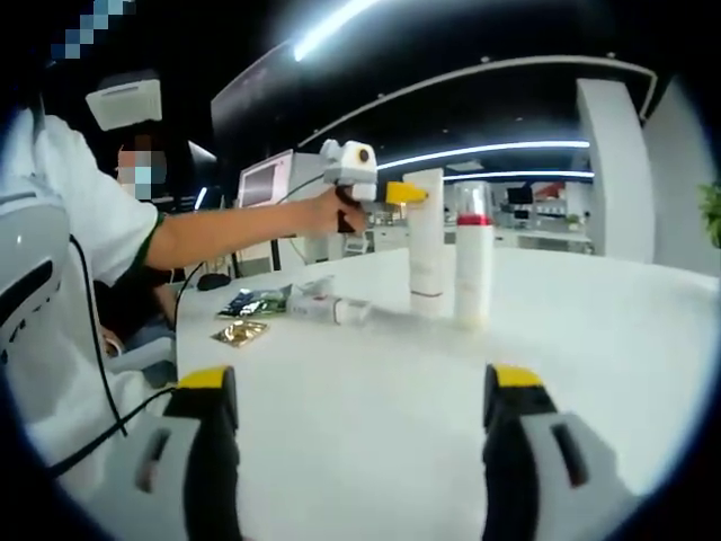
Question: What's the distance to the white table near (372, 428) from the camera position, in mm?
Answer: Approx. 131 mm

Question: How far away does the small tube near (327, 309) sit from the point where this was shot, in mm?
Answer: Approx. 302 mm

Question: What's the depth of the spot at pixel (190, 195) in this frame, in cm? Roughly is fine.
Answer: Approx. 450 cm

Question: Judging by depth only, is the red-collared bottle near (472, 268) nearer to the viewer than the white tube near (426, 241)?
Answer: Yes

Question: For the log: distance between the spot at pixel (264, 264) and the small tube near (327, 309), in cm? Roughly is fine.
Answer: Approx. 206 cm

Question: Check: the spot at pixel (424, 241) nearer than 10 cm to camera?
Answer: No

